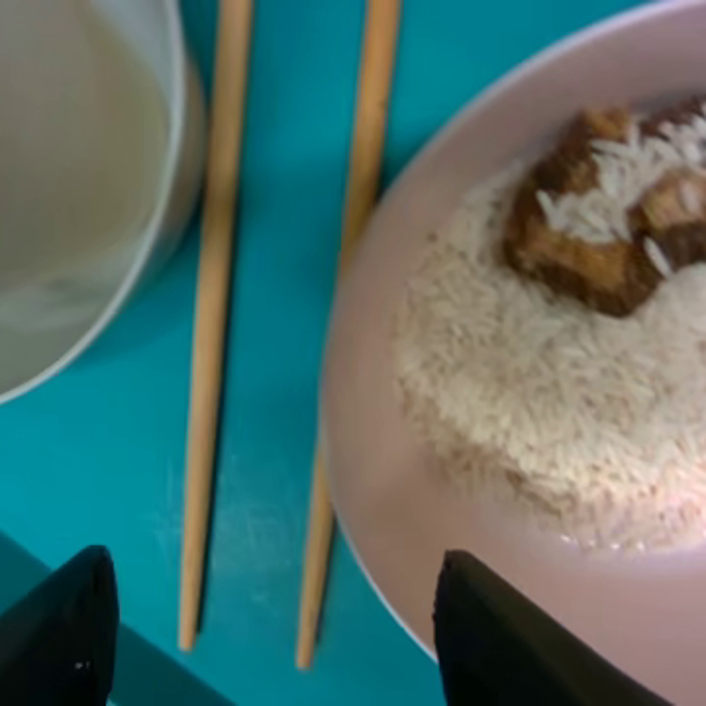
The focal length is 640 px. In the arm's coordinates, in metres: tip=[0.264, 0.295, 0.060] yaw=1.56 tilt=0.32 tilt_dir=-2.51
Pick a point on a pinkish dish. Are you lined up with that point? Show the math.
Pinkish dish: at (406, 520)
Spot straight below the gripper: (325, 447)
Gap right in the picture: about 0.020 m
Gap up in the picture: about -0.006 m
Picture right, in the arm's axes = (cos(yaw), sin(yaw)) = (cos(1.56), sin(1.56)) = (0.011, 1.000)
Picture up, in the arm's axes = (-sin(yaw), cos(yaw)) = (-1.000, 0.011)
Move = gap right * picture right + gap up * picture up = 0.020 * (0.011, 1.000) + (-0.006) * (-1.000, 0.011) = (0.006, 0.020) m
New position = tip + move = (0.264, 0.295) + (0.006, 0.020) = (0.270, 0.315) m
Length of the move = sqrt(0.006^2 + 0.020^2) = 0.021 m
Lined up (within 0.02 m)? 0.021 >= 0.02, so no
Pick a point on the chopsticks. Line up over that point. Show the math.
Chopsticks: at (210, 314)
Spot straight below the gripper: (325, 447)
Gap right in the picture: about -0.028 m
Gap up in the picture: about 0.033 m
Picture right, in the arm's axes = (cos(yaw), sin(yaw)) = (cos(1.56), sin(1.56)) = (0.011, 1.000)
Picture up, in the arm's axes = (-sin(yaw), cos(yaw)) = (-1.000, 0.011)
Move = gap right * picture right + gap up * picture up = -0.028 * (0.011, 1.000) + 0.033 * (-1.000, 0.011) = (-0.033, -0.028) m
New position = tip + move = (0.264, 0.295) + (-0.033, -0.028) = (0.231, 0.267) m
Length of the move = sqrt((-0.033)^2 + (-0.028)^2) = 0.043 m
Lined up before the move (within 0.02 m)? 0.043 >= 0.02, so no
